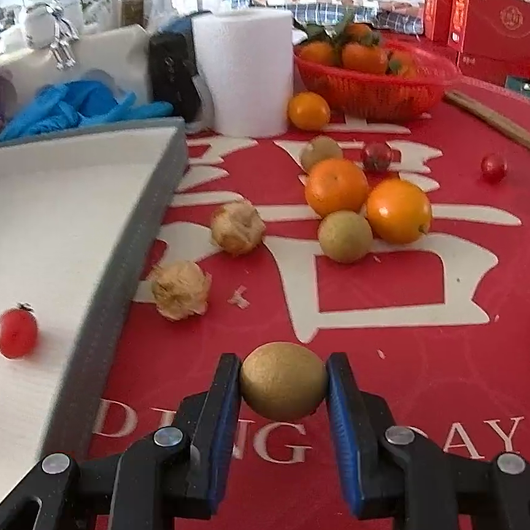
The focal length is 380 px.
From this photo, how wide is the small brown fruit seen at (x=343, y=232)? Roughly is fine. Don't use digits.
One inch.

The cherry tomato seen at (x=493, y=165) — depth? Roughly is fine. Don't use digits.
Nine inches.

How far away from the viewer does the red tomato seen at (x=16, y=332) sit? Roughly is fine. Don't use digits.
Six inches.

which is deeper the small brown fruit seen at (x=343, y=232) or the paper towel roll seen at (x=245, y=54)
The paper towel roll.

